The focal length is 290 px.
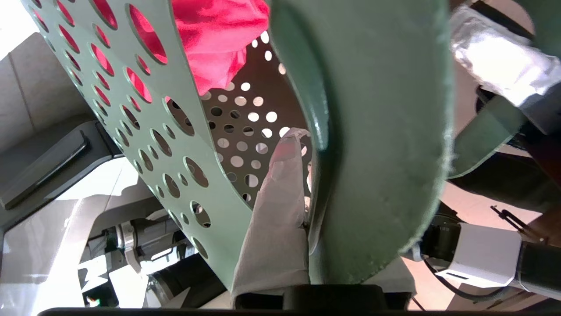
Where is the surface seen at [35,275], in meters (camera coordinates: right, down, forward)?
(-0.326, 0.152, 0.380)

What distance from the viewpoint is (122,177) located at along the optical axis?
13.69 inches

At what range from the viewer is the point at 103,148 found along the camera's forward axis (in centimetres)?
31.7

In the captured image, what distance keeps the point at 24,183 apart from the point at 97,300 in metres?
0.31

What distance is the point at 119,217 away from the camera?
0.40 metres

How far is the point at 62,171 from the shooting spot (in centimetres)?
31.6

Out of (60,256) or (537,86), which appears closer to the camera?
(537,86)

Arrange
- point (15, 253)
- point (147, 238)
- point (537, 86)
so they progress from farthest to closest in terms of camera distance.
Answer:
point (147, 238), point (15, 253), point (537, 86)

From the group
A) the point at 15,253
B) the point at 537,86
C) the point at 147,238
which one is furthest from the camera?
the point at 147,238

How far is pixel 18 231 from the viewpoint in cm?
32.3

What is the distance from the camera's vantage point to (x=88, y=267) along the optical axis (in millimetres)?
475

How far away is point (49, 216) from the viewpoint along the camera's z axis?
0.33 meters

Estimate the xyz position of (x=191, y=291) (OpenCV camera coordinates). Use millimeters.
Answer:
(-118, 173, 380)

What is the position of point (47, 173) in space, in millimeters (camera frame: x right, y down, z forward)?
(-258, 13, 314)

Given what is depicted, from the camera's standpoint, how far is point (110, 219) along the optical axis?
0.39 m

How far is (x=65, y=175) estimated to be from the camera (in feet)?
1.03

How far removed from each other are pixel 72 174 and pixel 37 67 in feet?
0.97

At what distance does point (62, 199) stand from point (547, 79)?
0.42 meters

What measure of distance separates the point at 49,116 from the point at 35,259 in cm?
28.8

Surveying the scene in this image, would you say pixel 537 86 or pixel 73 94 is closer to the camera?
pixel 537 86

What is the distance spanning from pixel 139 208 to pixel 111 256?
0.14 metres
